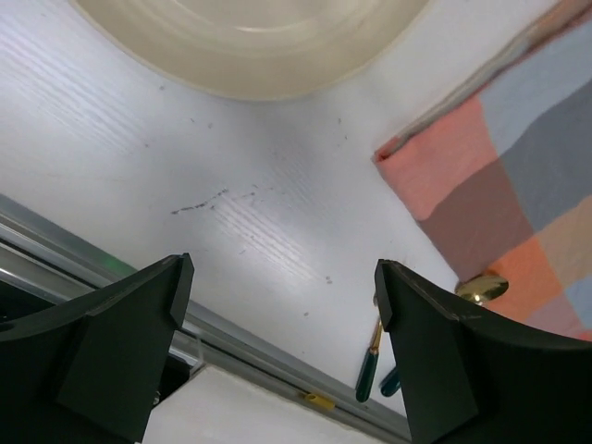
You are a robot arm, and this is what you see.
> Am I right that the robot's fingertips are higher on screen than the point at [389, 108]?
No
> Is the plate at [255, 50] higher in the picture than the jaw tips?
Yes
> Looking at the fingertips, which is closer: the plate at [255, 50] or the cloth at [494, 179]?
The plate
